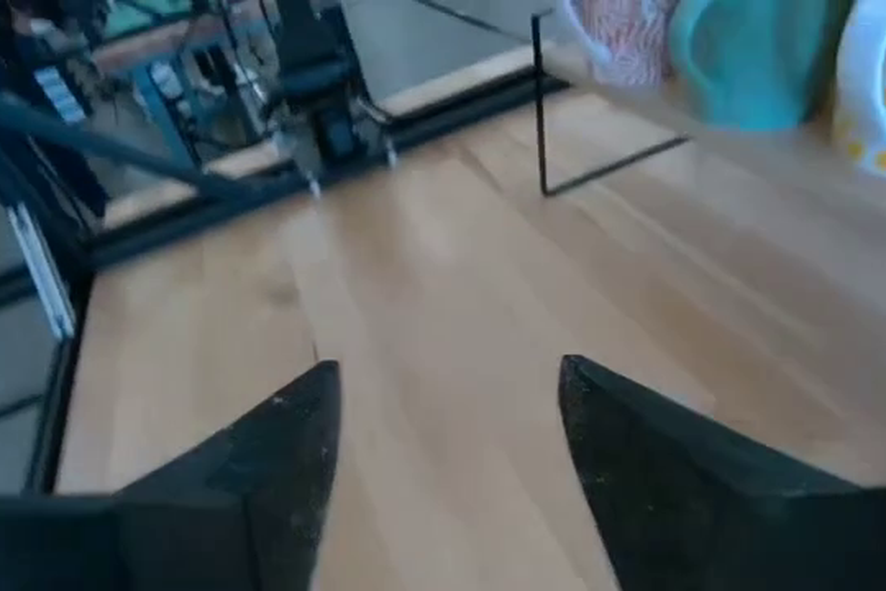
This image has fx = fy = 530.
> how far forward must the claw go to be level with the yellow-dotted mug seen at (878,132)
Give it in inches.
6.0 in.
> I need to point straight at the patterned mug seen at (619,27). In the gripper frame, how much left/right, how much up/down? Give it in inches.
Right by 5.4 in, up by 4.0 in.
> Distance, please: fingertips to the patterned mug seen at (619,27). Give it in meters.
0.342 m.
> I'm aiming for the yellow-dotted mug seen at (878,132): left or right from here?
Right.
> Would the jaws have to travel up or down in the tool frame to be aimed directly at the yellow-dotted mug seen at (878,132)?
Up.
